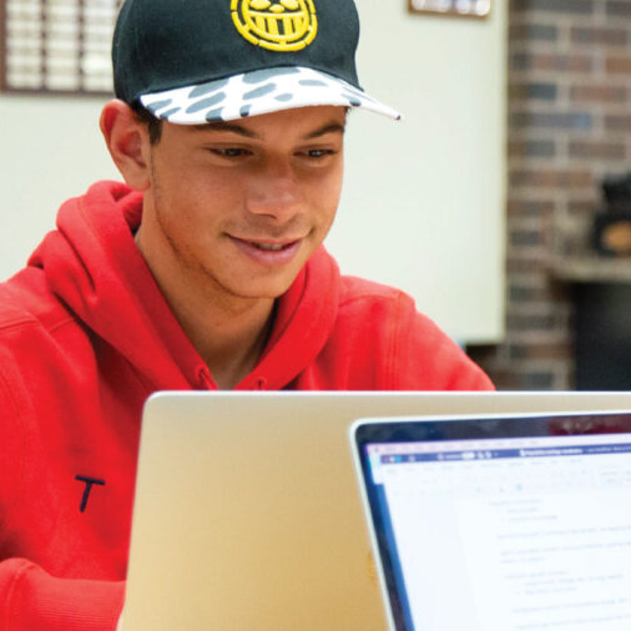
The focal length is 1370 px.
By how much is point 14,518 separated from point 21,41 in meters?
2.37

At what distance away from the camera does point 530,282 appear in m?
4.14

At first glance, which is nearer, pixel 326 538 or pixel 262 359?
pixel 326 538

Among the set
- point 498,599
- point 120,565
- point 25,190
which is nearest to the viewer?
point 498,599

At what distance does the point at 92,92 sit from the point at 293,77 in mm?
2398

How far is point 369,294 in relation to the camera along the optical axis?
170 cm

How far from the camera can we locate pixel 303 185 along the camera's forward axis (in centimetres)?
147

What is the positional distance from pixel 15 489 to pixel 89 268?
0.25 m

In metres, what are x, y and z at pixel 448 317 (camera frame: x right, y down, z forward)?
(0.40, 0.01, 4.11)

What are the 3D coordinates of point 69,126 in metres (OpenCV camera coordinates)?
(-0.65, -0.50, 3.63)

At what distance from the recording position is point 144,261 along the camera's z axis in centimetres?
155

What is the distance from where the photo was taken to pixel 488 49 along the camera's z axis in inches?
162

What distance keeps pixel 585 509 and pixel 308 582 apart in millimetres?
227

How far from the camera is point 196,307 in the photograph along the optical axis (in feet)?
5.19

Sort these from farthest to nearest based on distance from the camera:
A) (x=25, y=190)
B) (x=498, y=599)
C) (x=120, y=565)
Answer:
(x=25, y=190)
(x=120, y=565)
(x=498, y=599)

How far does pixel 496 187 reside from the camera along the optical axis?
415 cm

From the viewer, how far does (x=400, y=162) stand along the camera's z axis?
4007 millimetres

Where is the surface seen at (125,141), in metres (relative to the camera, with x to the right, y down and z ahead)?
(-0.22, -0.20, 1.57)

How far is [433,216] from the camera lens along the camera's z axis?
4054 millimetres

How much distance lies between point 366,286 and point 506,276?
251 centimetres

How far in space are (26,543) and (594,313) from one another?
291cm

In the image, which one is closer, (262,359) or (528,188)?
(262,359)
